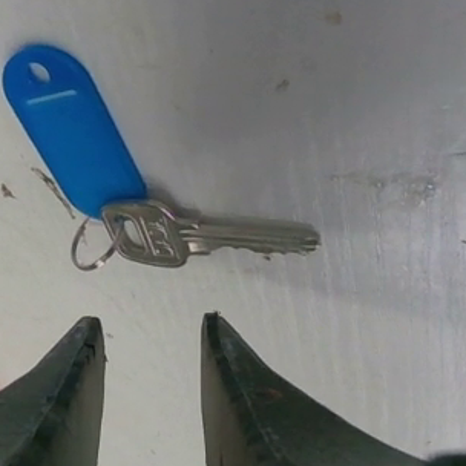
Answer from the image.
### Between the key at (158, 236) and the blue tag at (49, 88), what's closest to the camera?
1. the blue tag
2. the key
1. the blue tag

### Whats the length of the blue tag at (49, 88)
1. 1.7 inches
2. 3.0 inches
1. 1.7 inches

